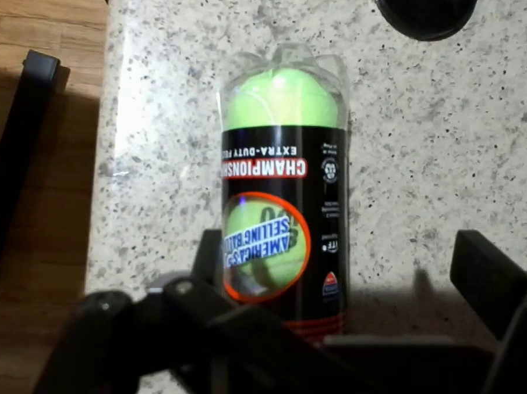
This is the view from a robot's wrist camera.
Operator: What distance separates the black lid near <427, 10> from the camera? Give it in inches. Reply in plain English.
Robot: The black lid near <427, 10> sits 11.7 in from the camera.
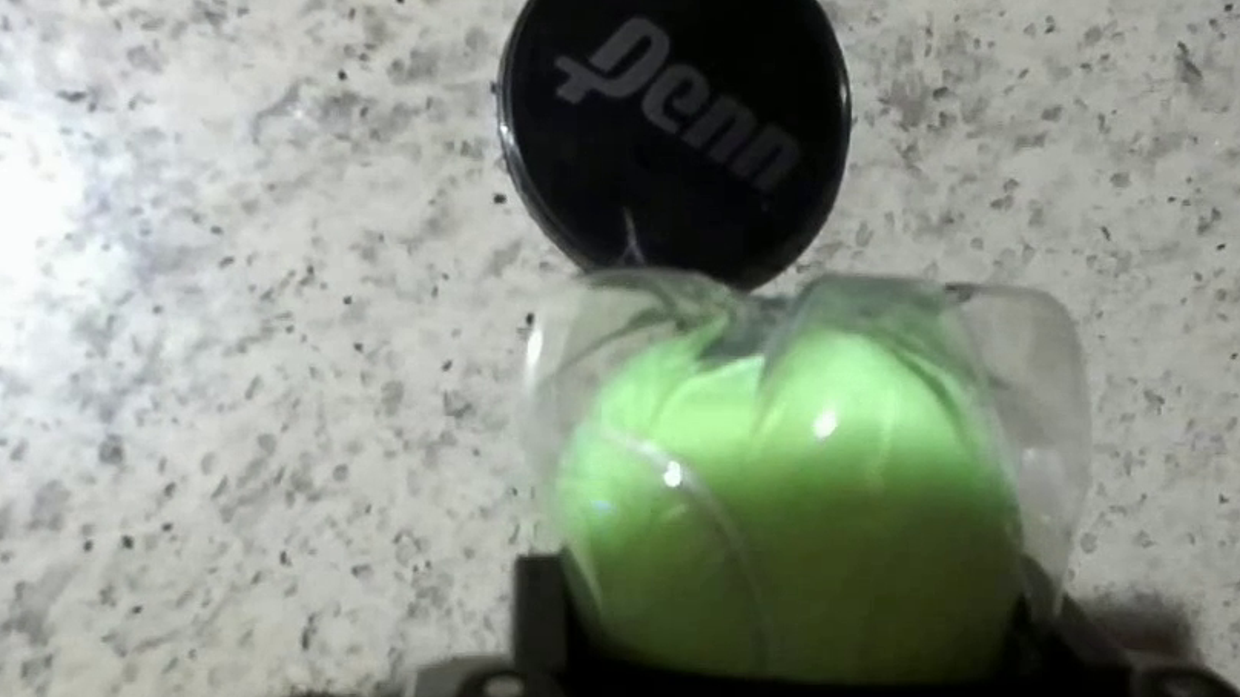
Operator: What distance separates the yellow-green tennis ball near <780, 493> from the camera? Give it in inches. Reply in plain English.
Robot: The yellow-green tennis ball near <780, 493> sits 5.7 in from the camera.
